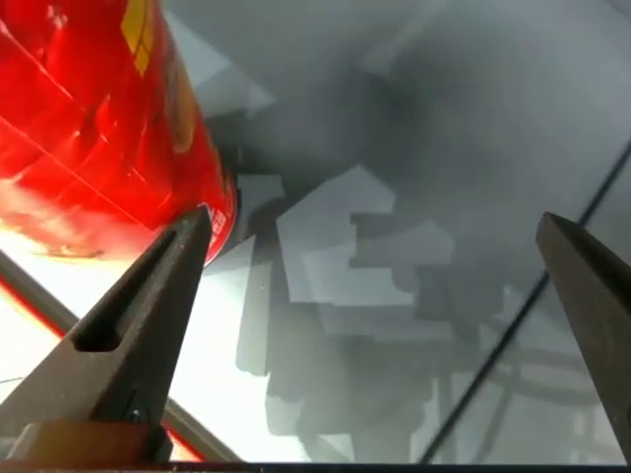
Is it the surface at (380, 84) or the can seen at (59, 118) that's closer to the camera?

The can seen at (59, 118).

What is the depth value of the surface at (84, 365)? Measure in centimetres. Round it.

7 centimetres.

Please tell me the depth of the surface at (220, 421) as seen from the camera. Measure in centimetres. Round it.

17 centimetres.

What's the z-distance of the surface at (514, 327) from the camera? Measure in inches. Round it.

7 inches.

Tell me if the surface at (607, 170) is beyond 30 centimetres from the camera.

No.

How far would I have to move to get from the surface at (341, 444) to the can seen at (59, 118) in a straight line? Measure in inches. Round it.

6 inches.

